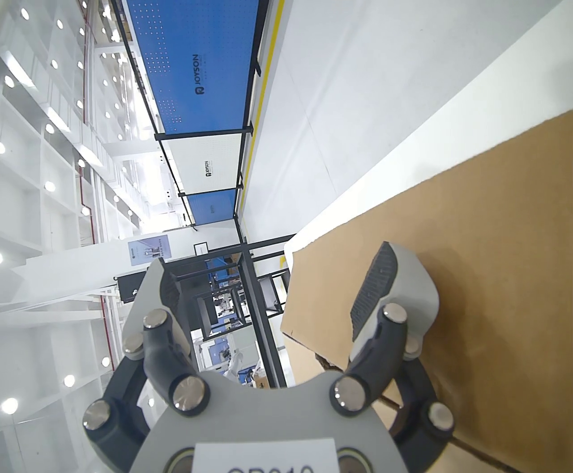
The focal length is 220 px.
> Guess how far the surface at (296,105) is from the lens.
172.6 cm.
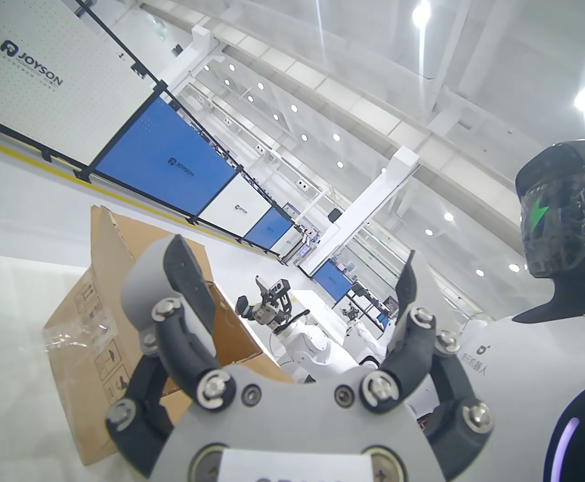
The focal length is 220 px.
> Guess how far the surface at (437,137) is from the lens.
522.6 cm.
